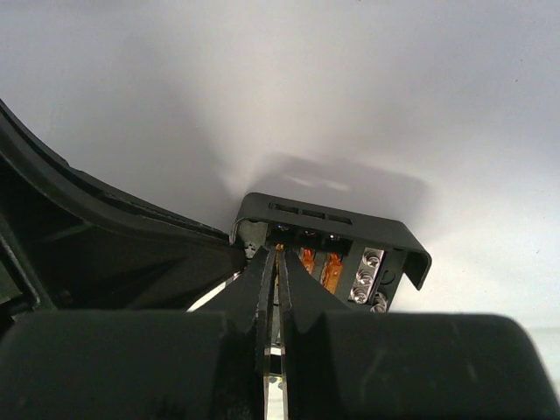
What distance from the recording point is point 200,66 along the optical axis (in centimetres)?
14.8

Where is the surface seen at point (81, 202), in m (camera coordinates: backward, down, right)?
(-0.098, -0.003, -0.058)

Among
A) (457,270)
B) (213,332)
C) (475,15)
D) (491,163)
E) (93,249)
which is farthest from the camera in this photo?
(457,270)

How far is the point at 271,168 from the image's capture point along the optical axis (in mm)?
165

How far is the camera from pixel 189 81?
15.0 cm

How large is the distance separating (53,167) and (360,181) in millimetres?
126

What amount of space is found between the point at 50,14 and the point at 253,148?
10.0 centimetres

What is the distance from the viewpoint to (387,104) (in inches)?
6.00

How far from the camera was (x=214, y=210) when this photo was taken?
17.4 cm

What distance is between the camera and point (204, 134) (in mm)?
159

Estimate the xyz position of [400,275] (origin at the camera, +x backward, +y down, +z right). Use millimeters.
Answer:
(-164, 30, 56)

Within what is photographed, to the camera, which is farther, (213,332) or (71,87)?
(71,87)

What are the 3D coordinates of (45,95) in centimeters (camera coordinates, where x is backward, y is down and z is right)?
(-15.4, -5.3, -10.7)

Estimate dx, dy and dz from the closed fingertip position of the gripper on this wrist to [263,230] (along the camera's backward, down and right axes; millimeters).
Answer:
(-4, -10, -3)

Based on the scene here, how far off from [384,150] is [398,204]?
0.094 feet

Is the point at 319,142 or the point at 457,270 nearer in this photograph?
the point at 319,142

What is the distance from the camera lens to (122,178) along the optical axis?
16.8 centimetres

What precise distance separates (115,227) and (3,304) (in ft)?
0.108

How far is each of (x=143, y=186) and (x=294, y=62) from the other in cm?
9.3

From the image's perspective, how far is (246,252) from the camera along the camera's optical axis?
6.26 inches

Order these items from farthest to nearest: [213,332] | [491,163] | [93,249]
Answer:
1. [491,163]
2. [93,249]
3. [213,332]

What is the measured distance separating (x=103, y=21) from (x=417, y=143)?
0.146m

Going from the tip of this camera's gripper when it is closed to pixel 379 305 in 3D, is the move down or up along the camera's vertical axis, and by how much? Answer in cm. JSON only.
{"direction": "down", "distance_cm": 2.7}

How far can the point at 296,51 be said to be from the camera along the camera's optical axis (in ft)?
0.476

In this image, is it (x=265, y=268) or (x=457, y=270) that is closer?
(x=265, y=268)

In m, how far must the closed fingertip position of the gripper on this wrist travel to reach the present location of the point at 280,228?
0.012

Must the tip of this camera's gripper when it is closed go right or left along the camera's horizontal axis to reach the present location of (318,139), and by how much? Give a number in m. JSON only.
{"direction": "right", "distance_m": 0.022}
